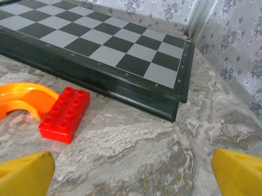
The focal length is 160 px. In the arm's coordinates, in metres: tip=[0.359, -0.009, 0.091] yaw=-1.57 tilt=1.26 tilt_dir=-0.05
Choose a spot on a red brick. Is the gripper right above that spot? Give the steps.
Red brick: at (64, 114)
Where the gripper would land: (120, 195)
Error right in the picture ~ -0.066 m
Error up in the picture ~ 0.068 m
Picture right, in the arm's axes = (cos(yaw), sin(yaw)) = (cos(-1.57), sin(-1.57)) = (0.001, -1.000)
Picture up, in the arm's axes = (-sin(yaw), cos(yaw)) = (1.000, 0.001)
Move = error right * picture right + error up * picture up = -0.066 * (0.001, -1.000) + 0.068 * (1.000, 0.001) = (0.068, 0.066) m
Goal = tip + move = (0.359, -0.009) + (0.068, 0.066) = (0.427, 0.057) m
Length of the move = sqrt(0.068**2 + 0.066**2) = 0.095 m
Lined up (within 0.02 m)? 0.095 >= 0.02, so no
